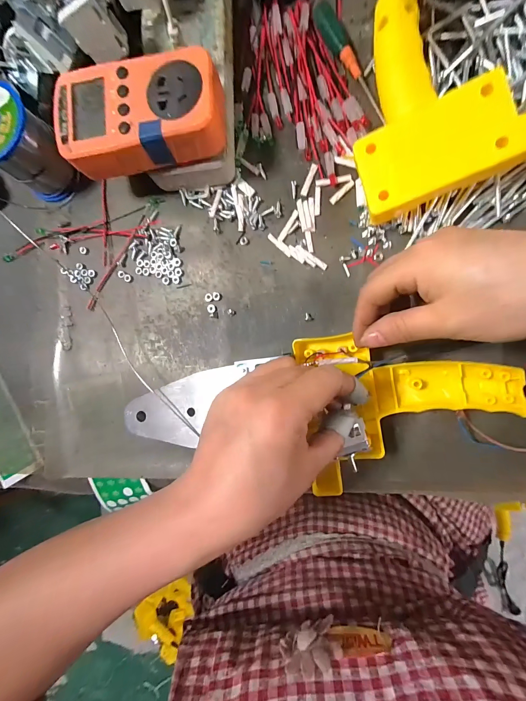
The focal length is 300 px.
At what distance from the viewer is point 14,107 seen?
0.258 metres

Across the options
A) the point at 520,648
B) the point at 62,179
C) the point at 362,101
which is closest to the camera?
the point at 520,648

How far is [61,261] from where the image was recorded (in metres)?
0.311

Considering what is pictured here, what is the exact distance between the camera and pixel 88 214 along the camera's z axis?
0.309 metres

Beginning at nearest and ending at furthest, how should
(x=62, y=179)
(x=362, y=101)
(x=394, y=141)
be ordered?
(x=394, y=141)
(x=362, y=101)
(x=62, y=179)

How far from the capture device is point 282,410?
14.9 centimetres

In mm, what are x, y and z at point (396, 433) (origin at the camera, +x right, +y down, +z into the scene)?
(113, 71, 242)

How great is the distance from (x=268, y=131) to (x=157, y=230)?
0.439 feet

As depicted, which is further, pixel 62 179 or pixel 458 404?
pixel 62 179

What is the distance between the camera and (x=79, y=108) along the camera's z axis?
0.791ft

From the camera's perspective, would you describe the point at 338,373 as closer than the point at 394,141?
Yes

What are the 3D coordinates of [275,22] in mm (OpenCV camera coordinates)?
(12, -286, 274)

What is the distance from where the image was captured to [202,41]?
259 mm

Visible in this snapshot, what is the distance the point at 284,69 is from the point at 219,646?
44.3 cm

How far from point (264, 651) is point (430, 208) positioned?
1.087 ft

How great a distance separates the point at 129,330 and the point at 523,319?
297 mm

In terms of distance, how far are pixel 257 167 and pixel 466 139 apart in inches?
6.31

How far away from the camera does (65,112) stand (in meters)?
0.242

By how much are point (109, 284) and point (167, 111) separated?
15.6 cm

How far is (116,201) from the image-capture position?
30.4 centimetres

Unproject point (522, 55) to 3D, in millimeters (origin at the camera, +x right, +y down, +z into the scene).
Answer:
(198, -223, 231)

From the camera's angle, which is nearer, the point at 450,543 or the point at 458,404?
the point at 458,404

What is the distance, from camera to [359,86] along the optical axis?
26.0 centimetres
